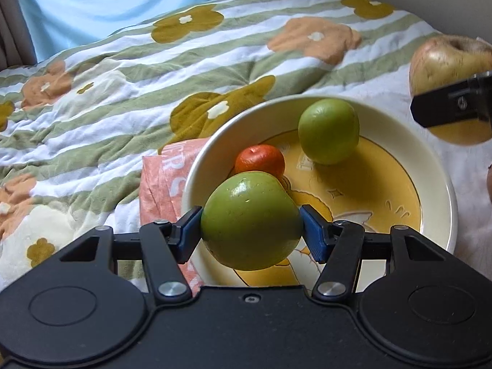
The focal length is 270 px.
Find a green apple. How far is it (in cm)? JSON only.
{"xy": [252, 226], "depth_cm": 12.0}
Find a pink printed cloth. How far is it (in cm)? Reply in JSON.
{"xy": [164, 173], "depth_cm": 23.6}
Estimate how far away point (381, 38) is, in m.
0.727
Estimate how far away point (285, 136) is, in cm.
24.8
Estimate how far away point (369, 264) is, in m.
0.161
